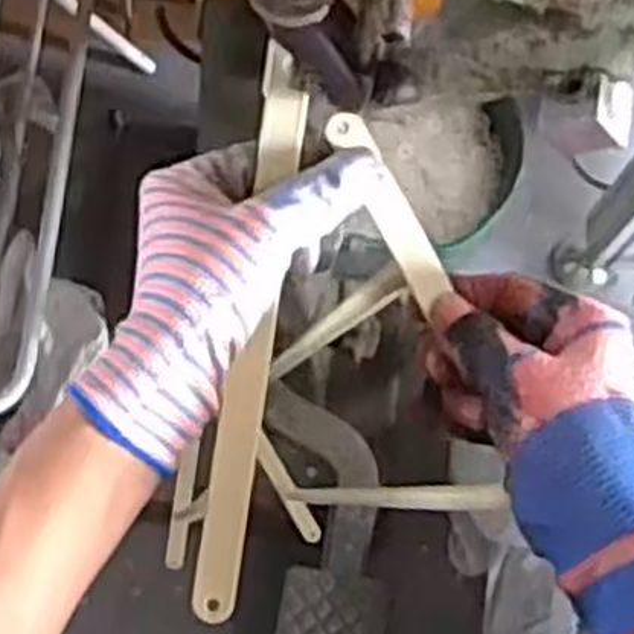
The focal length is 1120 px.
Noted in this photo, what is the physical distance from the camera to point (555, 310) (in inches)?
17.73

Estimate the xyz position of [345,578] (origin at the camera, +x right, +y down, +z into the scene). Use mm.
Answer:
(37, 338, 1430)

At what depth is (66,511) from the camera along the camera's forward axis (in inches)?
16.16

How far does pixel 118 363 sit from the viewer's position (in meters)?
0.420

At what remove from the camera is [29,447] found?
1.365 ft

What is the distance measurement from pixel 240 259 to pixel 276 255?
0.64 inches

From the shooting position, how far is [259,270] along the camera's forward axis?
433 millimetres

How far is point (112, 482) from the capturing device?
0.420 meters

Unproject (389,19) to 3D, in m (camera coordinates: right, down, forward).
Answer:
(0.020, -0.086, 0.351)

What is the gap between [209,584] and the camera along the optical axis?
0.429 m

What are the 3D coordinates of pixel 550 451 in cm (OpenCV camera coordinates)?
(8.2, 4.9, 40.5)

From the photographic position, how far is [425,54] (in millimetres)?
412

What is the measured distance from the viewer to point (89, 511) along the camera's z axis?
1.367 ft
